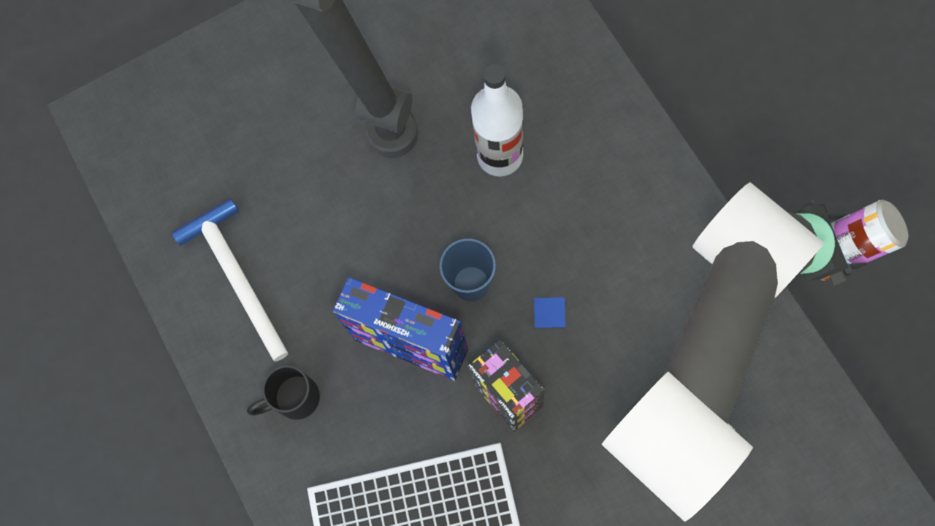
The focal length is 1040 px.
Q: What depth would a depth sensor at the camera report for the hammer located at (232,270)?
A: ~1.67 m.
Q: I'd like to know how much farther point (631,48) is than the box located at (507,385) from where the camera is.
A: ~1.09 m.
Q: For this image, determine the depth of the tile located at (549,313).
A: ~1.65 m.
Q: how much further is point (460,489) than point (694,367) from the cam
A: ~0.52 m.
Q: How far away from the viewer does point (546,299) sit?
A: ~1.65 m.
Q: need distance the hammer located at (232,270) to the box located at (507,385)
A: ~0.51 m.
